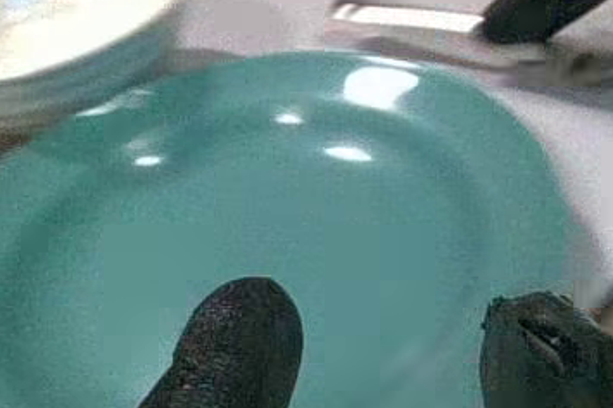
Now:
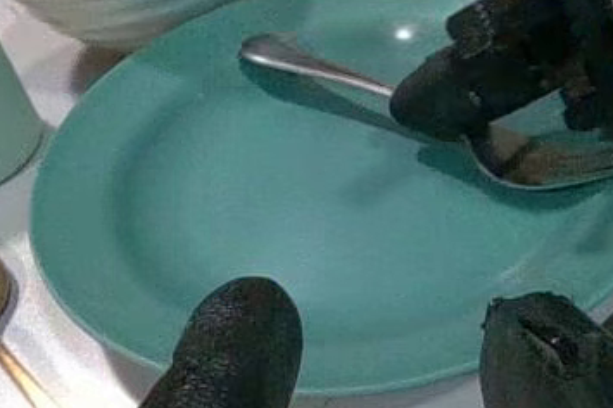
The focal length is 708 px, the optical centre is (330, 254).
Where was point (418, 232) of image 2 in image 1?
[320, 322]
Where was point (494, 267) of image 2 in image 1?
[395, 356]
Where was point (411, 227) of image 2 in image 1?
[313, 317]
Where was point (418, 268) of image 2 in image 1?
[319, 361]
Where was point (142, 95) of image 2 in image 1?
[39, 189]
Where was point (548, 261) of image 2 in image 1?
[446, 350]
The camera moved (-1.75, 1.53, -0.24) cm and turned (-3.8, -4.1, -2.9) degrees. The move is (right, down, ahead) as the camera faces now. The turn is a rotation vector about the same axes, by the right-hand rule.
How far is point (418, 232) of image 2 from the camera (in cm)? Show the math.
Same point in image 1: (320, 322)
Lens distortion: small
Without the rotation = (320, 322) rotated by (3.8, 4.1, 2.9) degrees = (368, 276)
Shift in x = 368 − 418 = -50 px
Pixels from centre = 368 − 330 = 38 px
Depth = (focal length × move right − pixels from centre × move ahead) / shift = (708 × (-1.75) − 38 × (-0.24)) / (-50) = (-1239 − (-9.12)) / (-50) = -1229.88 / (-50) = 24.6 cm
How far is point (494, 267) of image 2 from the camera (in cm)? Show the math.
Same point in image 1: (395, 356)
Lens distortion: small
Without the rotation = (395, 356) rotated by (3.8, 4.1, 2.9) degrees = (442, 314)
Shift in x = 442 − 494 = -52 px
Pixels from centre = 442 − 330 = 112 px
Depth = (focal length × move right − pixels from centre × move ahead) / shift = (708 × (-1.75) − 112 × (-0.24)) / (-52) = (-1239 − (-26.88)) / (-52) = -1212.12 / (-52) = 23.3 cm
